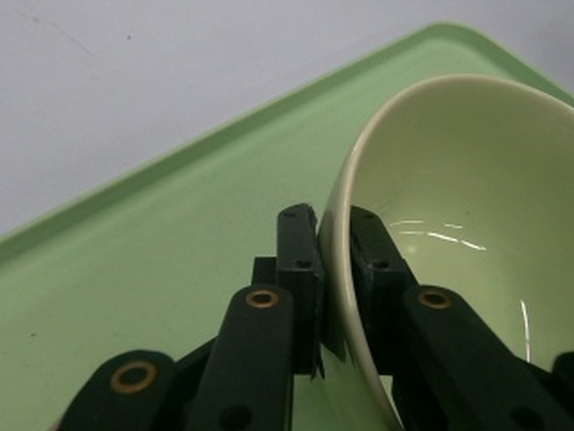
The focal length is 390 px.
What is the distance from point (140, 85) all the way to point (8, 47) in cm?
7.3

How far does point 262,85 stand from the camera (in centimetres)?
22.8

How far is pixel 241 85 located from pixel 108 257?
0.124 meters

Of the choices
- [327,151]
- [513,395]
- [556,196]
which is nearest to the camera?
[513,395]

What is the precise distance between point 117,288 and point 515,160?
14.6 cm

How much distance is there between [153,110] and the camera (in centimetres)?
20.3

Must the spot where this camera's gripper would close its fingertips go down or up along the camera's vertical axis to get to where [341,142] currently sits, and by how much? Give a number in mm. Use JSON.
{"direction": "up", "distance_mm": 47}

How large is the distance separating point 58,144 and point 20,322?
3.32 inches

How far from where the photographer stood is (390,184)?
128 mm

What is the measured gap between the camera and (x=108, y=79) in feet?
0.683

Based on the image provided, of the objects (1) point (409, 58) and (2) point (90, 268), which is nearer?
(2) point (90, 268)

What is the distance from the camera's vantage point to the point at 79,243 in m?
0.156

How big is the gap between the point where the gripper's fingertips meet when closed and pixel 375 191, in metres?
0.027

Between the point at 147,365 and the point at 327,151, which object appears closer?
the point at 147,365

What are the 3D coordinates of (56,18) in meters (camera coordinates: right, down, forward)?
(-0.134, -0.114, 0.224)

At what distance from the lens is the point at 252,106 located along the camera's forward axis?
21.7 cm

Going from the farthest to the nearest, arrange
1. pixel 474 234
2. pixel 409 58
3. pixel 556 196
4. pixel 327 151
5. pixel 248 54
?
pixel 409 58 → pixel 248 54 → pixel 327 151 → pixel 474 234 → pixel 556 196

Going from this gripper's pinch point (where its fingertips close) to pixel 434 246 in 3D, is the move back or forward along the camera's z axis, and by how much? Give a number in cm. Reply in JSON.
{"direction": "forward", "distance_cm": 3.5}

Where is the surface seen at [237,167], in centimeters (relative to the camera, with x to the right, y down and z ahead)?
(-2.4, -2.3, 19.1)

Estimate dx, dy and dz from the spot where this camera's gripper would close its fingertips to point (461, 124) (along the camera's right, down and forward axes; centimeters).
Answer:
(4.0, -3.3, -0.3)

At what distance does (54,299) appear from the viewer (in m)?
0.144

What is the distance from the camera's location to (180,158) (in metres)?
0.179

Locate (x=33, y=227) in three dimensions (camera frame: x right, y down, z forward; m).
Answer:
(-0.097, 0.004, 0.147)

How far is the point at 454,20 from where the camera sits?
1.015ft

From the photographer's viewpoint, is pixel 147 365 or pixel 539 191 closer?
pixel 147 365

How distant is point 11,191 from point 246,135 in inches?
4.24

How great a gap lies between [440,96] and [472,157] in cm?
3.2
